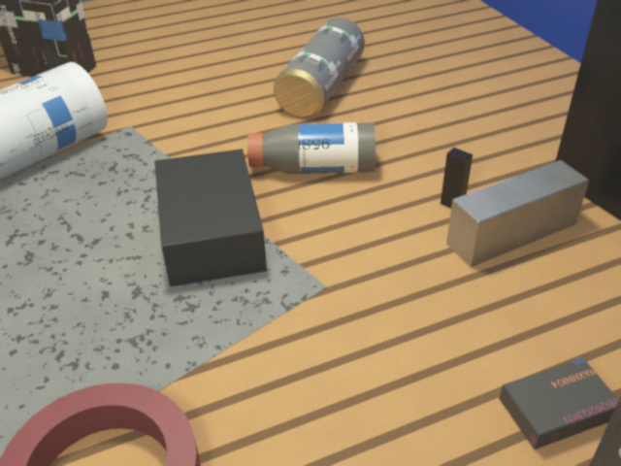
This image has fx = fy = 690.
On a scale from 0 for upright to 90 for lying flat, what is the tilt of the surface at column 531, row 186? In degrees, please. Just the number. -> 90
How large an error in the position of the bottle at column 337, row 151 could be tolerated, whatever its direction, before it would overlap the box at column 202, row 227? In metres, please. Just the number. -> 0.012
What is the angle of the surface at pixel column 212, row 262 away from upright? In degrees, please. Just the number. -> 0
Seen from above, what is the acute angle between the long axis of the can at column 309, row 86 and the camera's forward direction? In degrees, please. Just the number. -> 22
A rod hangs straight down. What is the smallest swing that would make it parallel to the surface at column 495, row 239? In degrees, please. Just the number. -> 0
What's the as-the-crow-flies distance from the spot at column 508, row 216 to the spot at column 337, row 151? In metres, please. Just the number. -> 0.158
